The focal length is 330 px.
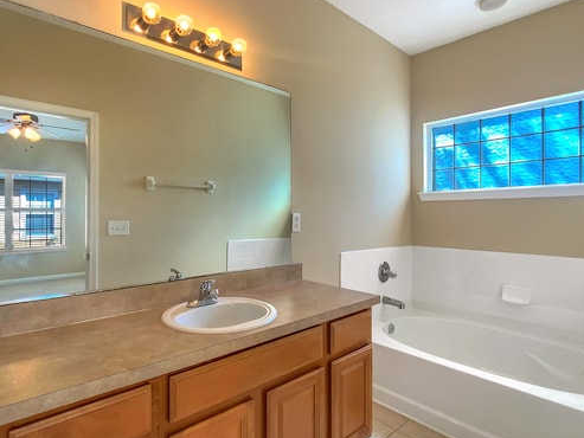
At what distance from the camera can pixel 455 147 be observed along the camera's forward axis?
290 centimetres

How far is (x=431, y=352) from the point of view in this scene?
2.71 metres

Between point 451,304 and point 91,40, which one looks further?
point 451,304

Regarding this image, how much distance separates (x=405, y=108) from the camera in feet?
9.76

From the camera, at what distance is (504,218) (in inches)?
101

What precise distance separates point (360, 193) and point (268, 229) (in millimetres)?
914

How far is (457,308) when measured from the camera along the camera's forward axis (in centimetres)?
278

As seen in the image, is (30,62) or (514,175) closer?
(30,62)

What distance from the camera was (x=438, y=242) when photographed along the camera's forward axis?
2895 mm

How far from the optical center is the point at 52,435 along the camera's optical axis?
2.31 feet

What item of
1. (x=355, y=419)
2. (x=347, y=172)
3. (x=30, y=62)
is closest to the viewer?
(x=30, y=62)

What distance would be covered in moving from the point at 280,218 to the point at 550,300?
77.3 inches

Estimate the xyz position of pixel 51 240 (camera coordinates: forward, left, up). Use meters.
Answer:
(1.17, 0.92, -0.08)

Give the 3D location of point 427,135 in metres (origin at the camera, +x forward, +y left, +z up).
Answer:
(3.00, -1.17, 0.73)

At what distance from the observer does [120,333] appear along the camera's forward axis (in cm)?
106

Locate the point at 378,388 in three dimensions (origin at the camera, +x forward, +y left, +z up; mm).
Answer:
(2233, -568, -1138)

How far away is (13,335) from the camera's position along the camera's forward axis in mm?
1009

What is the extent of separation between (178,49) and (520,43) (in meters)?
2.40

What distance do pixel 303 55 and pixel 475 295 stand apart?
2.20 metres

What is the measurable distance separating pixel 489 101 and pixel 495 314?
5.28ft

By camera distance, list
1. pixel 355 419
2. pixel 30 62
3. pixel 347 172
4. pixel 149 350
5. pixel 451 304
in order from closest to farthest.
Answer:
pixel 149 350 < pixel 30 62 < pixel 355 419 < pixel 347 172 < pixel 451 304

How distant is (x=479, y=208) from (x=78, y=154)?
2.71 meters

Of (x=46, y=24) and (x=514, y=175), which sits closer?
(x=46, y=24)
